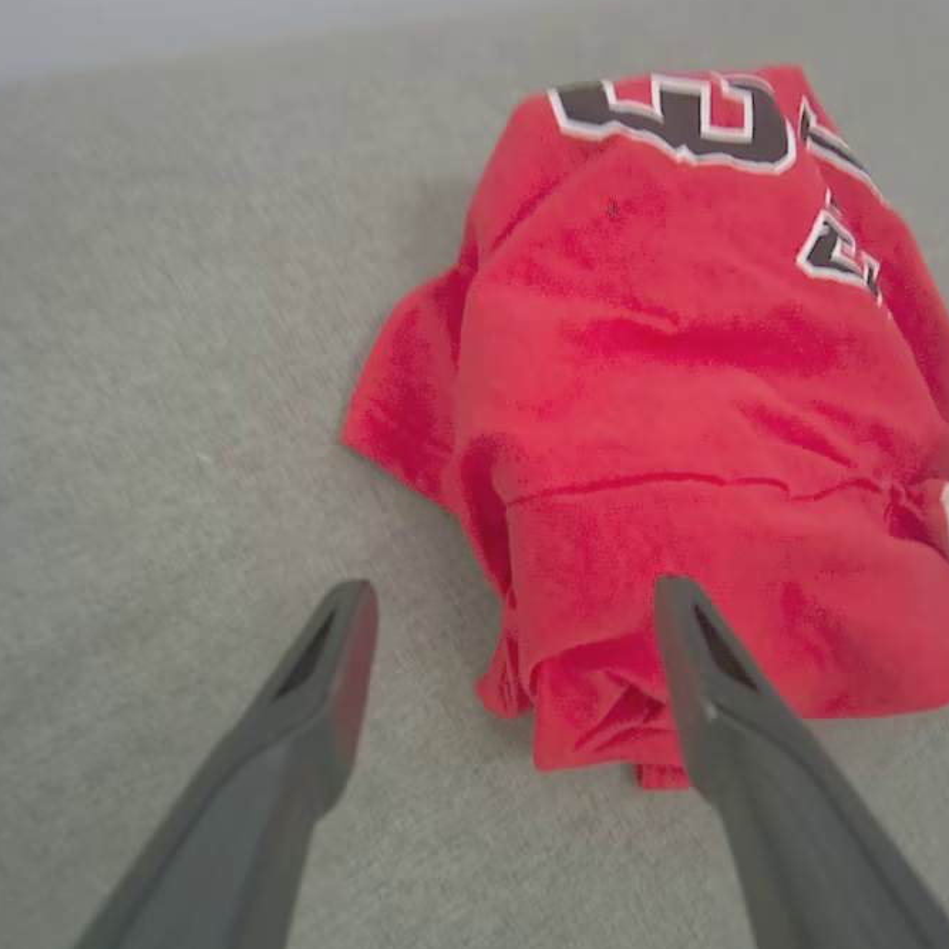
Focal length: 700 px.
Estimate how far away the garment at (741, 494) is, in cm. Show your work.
True size ≈ 21.5 cm
Edges: (531, 98), (858, 714)
Size in the image = sqrt((858 - 531)^2 + (714 - 98)^2) = 697 px
Depth = focal length * true size / size in the image = 700 * 21.5 / 697 = 21.6 cm
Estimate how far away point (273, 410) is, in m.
0.23
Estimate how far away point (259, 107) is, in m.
0.29
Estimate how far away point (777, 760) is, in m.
0.07
